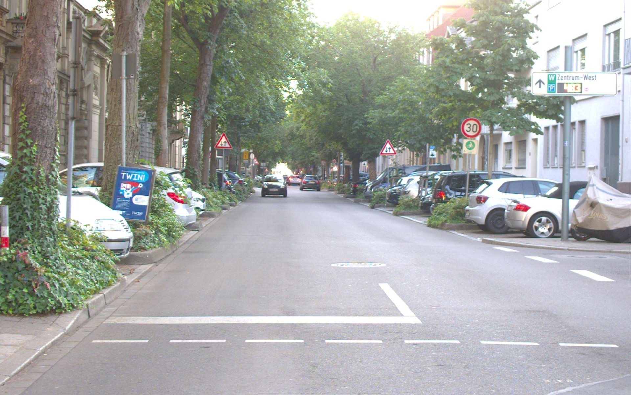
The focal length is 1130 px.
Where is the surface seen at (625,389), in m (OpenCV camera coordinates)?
(2.26, 1.41, 8.16)

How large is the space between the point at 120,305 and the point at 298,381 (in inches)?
197

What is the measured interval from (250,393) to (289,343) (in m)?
2.10

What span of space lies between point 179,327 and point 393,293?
3.57 metres

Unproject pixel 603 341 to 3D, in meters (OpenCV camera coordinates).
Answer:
(2.68, 1.35, 10.39)

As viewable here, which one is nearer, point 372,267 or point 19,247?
point 19,247

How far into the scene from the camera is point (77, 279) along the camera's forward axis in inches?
465

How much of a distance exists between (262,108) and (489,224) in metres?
27.7

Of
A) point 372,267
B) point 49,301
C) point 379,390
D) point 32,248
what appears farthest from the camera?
point 372,267

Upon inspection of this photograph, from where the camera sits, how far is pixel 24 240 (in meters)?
11.7

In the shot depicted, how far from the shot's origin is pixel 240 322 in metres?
11.2

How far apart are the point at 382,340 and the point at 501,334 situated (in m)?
1.18

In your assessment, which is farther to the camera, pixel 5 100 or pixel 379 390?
pixel 5 100

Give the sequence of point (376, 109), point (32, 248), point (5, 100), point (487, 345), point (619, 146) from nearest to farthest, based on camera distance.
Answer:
point (487, 345), point (32, 248), point (5, 100), point (619, 146), point (376, 109)

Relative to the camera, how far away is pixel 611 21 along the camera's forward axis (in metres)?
40.3

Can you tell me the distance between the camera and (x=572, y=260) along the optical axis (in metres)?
19.2

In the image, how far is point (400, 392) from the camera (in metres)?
7.82

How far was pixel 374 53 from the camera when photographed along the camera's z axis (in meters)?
64.0

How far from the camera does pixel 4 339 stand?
9.58m

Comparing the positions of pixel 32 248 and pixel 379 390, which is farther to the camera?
pixel 32 248

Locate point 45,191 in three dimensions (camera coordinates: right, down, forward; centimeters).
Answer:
(-285, -2, 1196)

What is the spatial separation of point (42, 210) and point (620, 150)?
30.7 metres

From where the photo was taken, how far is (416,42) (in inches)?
2522
